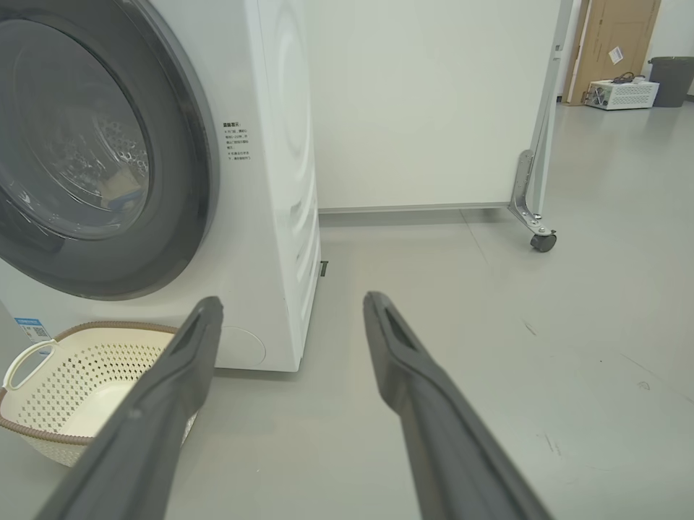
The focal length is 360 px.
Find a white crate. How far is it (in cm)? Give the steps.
Position in the image: (620, 94)
Endpoints: (585, 95), (657, 92)
Span in pixels = √((657 − 585)² + (95 − 92)²) = 72 px
Physical span ≈ 49.3 cm
Distance = focal length × physical span / span in pixels = 360 × 49.3 / 72 = 246.5 cm
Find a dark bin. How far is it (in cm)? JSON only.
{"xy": [676, 71], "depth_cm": 230.3}
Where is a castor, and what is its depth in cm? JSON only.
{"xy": [543, 240], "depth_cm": 96.4}
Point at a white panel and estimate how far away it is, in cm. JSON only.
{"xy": [426, 108], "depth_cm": 99.3}
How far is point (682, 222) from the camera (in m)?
1.019
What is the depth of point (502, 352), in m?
0.689
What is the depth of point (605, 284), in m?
0.829
